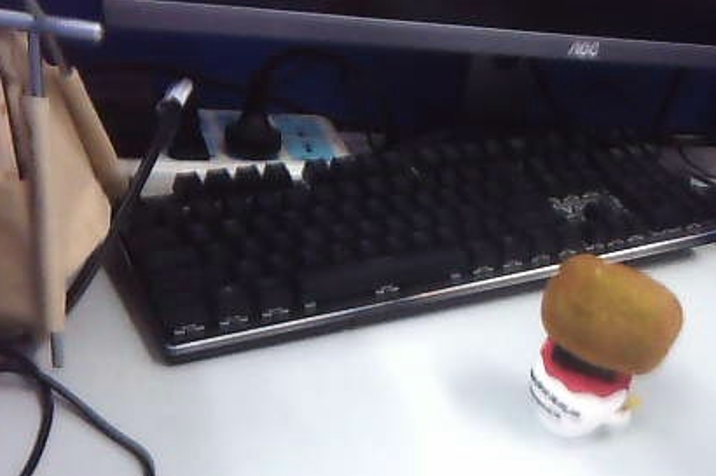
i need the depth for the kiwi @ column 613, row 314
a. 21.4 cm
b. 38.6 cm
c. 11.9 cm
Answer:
b
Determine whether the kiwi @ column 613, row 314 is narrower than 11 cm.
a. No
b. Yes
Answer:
b
